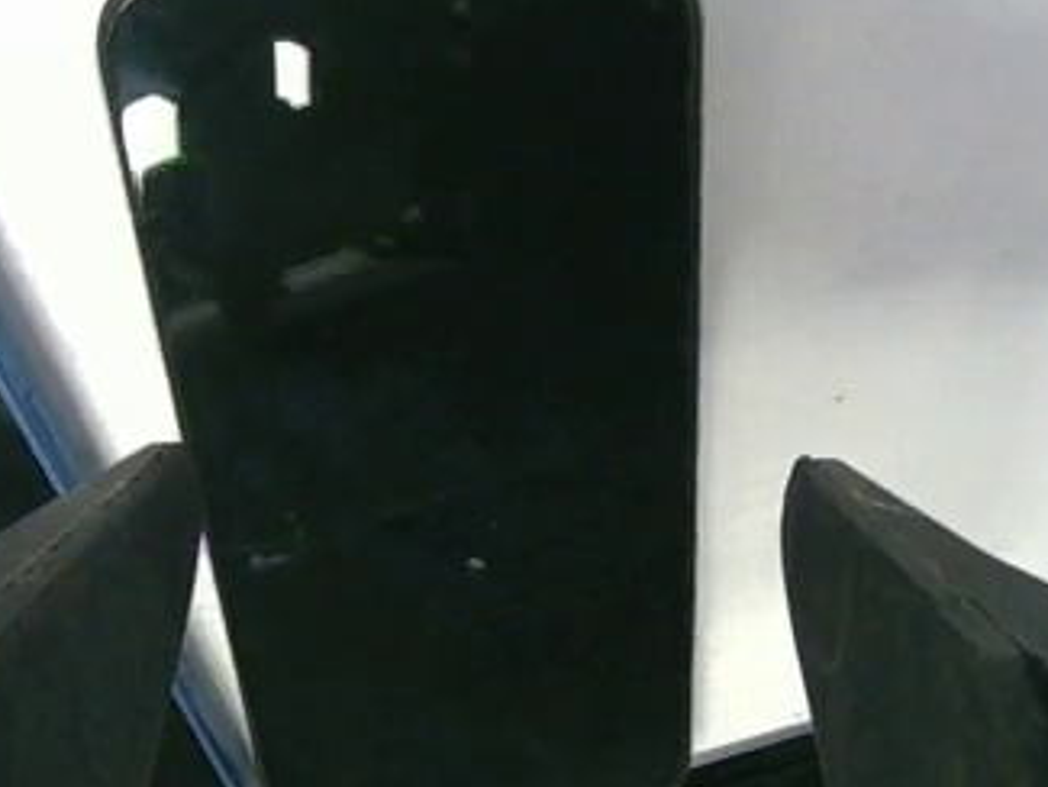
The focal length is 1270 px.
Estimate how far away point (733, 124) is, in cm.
16.2
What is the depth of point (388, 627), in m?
0.19
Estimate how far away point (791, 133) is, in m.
0.16
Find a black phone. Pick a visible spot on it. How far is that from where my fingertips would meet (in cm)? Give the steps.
Where the fingertips would meet: pixel (490, 481), depth ~ 14.9 cm
Black phone: pixel (427, 391), depth ~ 17.3 cm
Forward = object depth - fingertip depth = 17.3 - 14.9 = 2.4 cm
Right of the fingertips ~ -0.9 cm
Down from the fingertips ~ -0.9 cm
Total distance = sqrt(forward**2 + right**2 + down**2) = sqrt(2.4**2 + (-0.9)**2 + (-0.9)**2) = 2.7 cm
